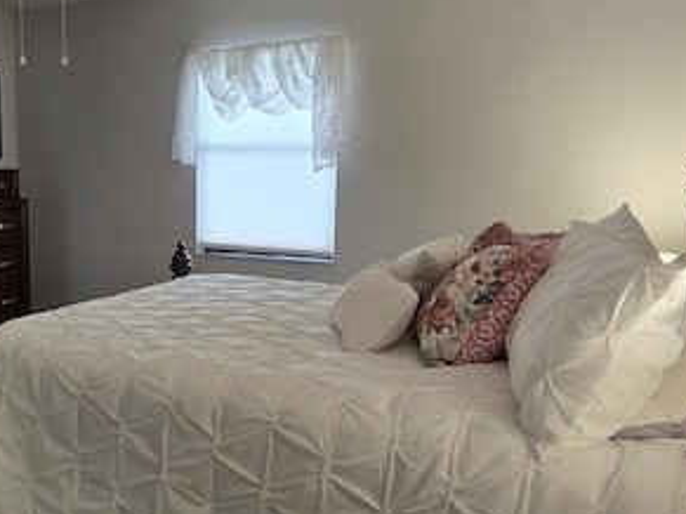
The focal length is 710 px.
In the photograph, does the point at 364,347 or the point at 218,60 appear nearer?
the point at 364,347

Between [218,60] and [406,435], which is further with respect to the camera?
[218,60]

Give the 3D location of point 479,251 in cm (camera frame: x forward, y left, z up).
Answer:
(232, -40, 1)

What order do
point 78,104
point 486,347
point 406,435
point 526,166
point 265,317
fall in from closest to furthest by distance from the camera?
1. point 406,435
2. point 486,347
3. point 265,317
4. point 526,166
5. point 78,104

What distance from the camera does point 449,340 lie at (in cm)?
193

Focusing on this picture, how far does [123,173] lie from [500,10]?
2.26 metres

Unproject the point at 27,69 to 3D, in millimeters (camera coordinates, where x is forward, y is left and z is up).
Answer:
(4452, 2085, 1255)

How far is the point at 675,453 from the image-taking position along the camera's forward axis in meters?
1.46

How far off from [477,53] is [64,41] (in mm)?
2472

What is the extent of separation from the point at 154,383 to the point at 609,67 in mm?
2640

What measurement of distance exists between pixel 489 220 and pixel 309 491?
7.77 feet

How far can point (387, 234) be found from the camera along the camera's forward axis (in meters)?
3.84

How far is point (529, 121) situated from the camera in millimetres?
3596

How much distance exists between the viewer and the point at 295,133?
395 centimetres

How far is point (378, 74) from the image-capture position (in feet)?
12.4

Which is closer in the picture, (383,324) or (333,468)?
(333,468)

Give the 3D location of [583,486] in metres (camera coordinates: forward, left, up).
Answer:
(1.43, -0.43, -0.43)

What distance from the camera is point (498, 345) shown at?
191 centimetres

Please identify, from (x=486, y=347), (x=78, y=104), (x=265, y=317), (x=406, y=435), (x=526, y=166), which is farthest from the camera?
(x=78, y=104)

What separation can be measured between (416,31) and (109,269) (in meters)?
2.29

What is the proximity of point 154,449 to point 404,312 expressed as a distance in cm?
80

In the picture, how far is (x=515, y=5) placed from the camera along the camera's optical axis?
3.56m

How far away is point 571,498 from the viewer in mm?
1430
